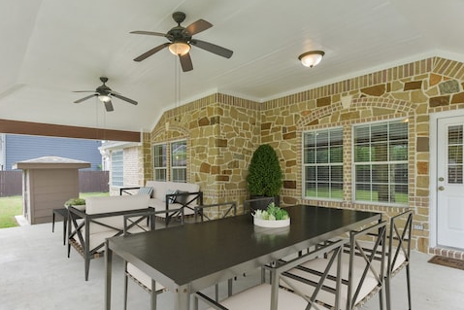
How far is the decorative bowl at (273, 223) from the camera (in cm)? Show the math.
Edge pixels: (253, 222), (290, 223)
Real size ≈ 31.0 cm
Size in the image = √((290 - 253)² + (223 - 222)²) = 37 px
Focal length ≈ 260 px
Distance = focal length × real size / size in the image = 260 × 31.0 / 37 = 217.8 cm
